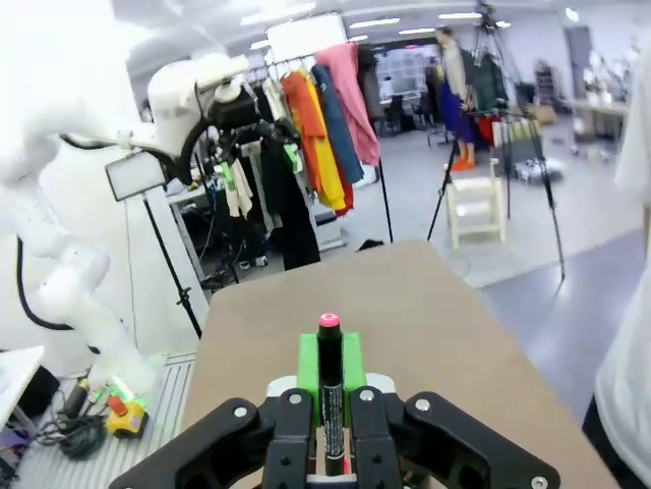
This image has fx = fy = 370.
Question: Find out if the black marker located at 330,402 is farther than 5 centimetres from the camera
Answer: Yes

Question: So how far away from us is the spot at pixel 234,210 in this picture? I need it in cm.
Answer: About 188.5 centimetres

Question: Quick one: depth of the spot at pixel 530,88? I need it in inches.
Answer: About 225.4 inches

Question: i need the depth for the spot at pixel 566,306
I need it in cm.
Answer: About 187.5 centimetres

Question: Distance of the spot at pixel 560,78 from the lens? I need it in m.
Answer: About 5.420 metres

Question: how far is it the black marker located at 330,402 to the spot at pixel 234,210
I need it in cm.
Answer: About 184.9 centimetres

